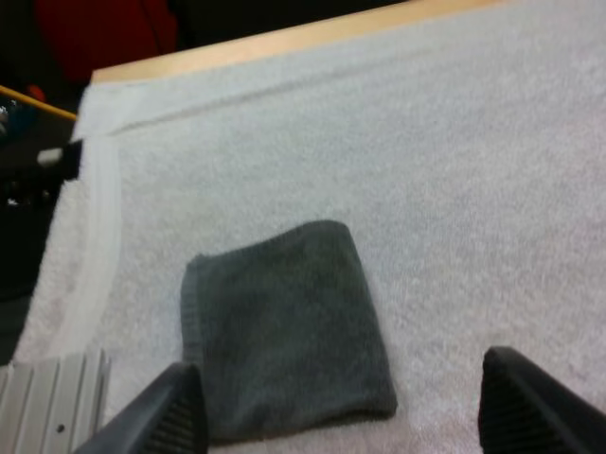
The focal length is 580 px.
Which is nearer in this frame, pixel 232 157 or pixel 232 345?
pixel 232 345

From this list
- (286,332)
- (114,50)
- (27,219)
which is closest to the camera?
(286,332)

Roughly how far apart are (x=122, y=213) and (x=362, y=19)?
0.372 meters

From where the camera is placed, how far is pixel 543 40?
0.614m

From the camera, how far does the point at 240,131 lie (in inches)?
22.48

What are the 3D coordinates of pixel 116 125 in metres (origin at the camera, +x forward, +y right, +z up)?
(0.606, -0.206, 0.117)

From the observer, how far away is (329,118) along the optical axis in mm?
568

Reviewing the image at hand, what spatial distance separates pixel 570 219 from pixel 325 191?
0.638 ft

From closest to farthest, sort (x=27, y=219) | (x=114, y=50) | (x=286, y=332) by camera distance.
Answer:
(x=286, y=332), (x=27, y=219), (x=114, y=50)

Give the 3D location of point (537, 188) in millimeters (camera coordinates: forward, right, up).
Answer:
(466, 179, 39)

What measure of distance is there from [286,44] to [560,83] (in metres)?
0.304

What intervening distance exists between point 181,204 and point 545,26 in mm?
436

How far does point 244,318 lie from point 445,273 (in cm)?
14.7

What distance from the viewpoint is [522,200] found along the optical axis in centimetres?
45.9

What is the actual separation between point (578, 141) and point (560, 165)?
0.037 meters

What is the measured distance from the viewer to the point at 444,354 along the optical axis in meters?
0.370

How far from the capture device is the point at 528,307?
38.6 centimetres

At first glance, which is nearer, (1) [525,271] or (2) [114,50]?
(1) [525,271]

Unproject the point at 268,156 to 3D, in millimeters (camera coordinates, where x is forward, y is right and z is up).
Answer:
(540, -43, 76)

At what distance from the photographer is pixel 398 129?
0.543 metres

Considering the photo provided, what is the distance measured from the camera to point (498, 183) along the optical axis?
47.6 cm

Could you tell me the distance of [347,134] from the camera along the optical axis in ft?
1.797
